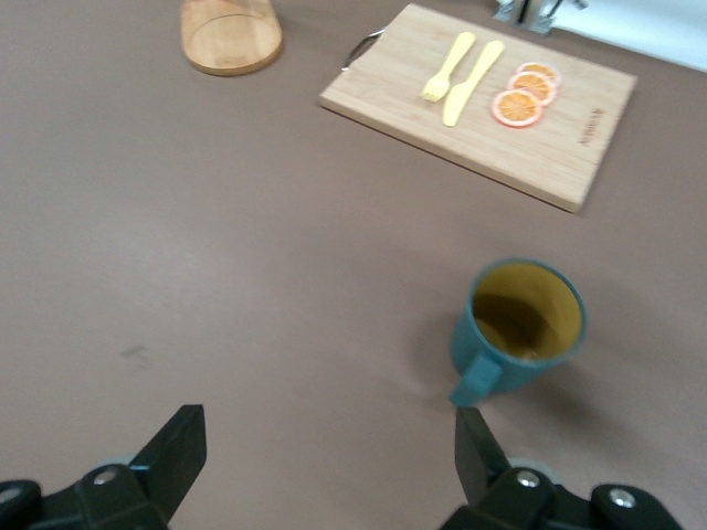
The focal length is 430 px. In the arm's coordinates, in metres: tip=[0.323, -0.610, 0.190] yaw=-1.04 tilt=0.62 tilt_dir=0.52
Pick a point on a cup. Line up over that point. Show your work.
Cup: pixel (519, 326)
Going straight down, the gripper lands at: (345, 475)
Offset right in the picture ≈ 0.159 m
Offset up in the picture ≈ 0.118 m
Picture right, in the arm's axes = (cos(yaw), sin(yaw)) = (cos(-1.04), sin(-1.04)) = (0.506, -0.862)
Picture up, in the arm's axes = (-sin(yaw), cos(yaw)) = (0.862, 0.506)
Move = offset right × picture right + offset up × picture up = 0.159 × (0.506, -0.862) + 0.118 × (0.862, 0.506) = (0.182, -0.077) m
Target = tip + move = (0.323, -0.610) + (0.182, -0.077) = (0.505, -0.687) m
Distance to move = √(0.182² + (-0.077)²) = 0.198 m
Already lined up (within 0.02 m)? 0.198 ≥ 0.02, so no
